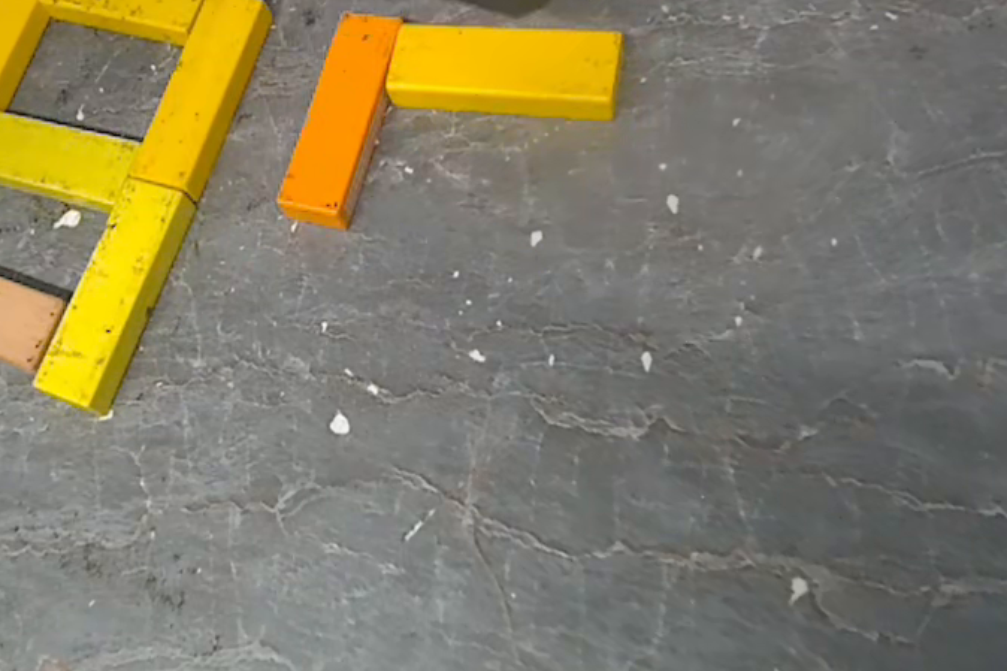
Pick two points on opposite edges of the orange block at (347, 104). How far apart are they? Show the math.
Physical size ≈ 8.7 cm
Edge pixels: (310, 221), (376, 17)
Size in the image = √((376 - 310)² + (221 - 17)²) = 214 px
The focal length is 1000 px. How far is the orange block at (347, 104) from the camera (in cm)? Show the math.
Distance = focal length · physical size / size in the image = 1000 · 8.7 / 214 = 40.7 cm
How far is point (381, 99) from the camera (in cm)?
40.8
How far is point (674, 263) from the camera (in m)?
0.356
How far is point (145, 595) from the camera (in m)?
0.362
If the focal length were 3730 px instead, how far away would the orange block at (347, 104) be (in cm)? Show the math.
Distance = focal length · physical size / size in the image = 3730 · 8.7 / 214 = 151.6 cm
